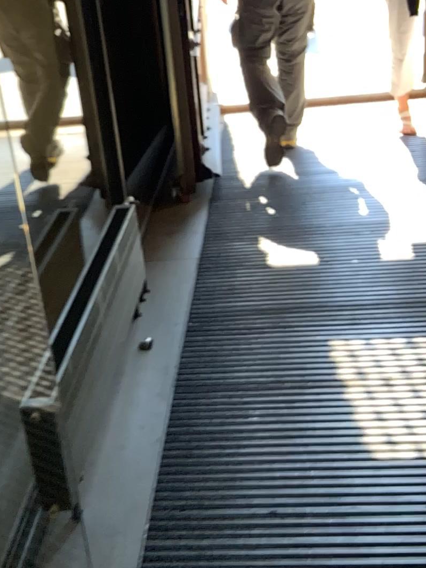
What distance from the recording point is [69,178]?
4.05m

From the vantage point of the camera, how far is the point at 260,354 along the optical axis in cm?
274

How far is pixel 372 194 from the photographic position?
378 centimetres

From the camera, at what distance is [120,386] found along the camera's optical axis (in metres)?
2.63

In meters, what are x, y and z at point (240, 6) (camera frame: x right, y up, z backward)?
(0.13, 1.33, -4.01)

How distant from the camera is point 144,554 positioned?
2.01m

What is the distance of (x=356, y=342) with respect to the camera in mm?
2735

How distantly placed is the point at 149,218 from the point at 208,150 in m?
0.49

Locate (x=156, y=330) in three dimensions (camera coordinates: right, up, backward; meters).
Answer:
(-0.19, -0.15, -2.89)

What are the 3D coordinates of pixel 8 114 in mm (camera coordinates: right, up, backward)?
(-958, 793, -3941)

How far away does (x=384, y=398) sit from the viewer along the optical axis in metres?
2.46

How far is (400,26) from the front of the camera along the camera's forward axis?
4.17 metres

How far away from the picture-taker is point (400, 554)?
1948 millimetres
